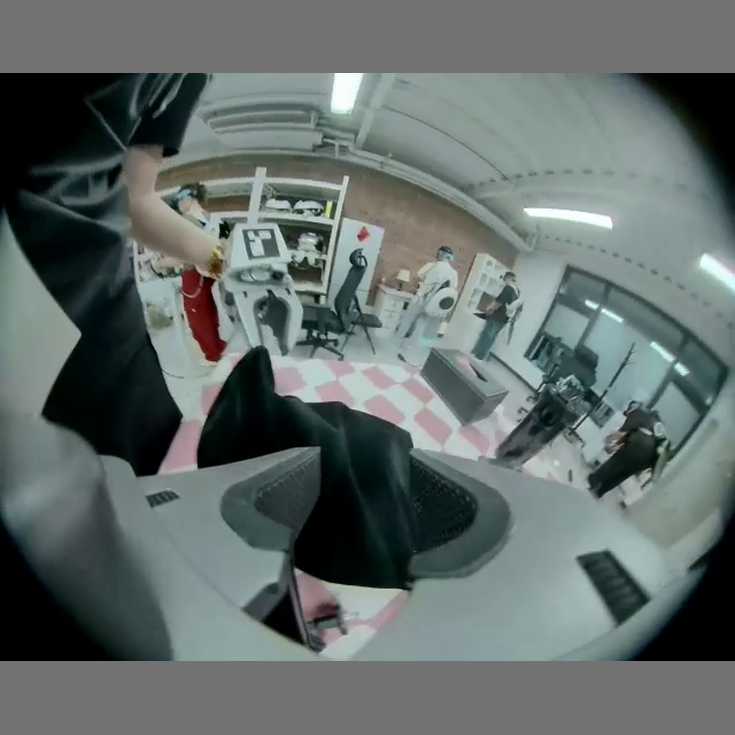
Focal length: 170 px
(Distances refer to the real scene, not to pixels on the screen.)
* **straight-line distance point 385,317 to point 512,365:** 301 cm
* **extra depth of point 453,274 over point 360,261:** 36 cm
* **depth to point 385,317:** 275 cm
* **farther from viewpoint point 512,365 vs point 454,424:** point 512,365
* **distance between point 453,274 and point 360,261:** 120 cm
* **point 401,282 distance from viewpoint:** 291 cm
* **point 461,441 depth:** 33 cm
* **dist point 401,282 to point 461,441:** 310 cm
